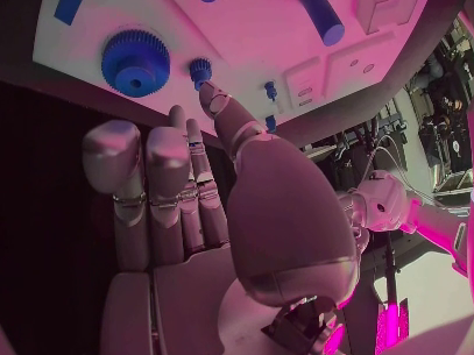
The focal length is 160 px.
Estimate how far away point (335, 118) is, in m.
0.407
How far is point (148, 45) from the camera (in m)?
0.096
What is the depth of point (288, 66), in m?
0.176
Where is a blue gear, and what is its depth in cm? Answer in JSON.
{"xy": [135, 64], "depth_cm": 9.8}
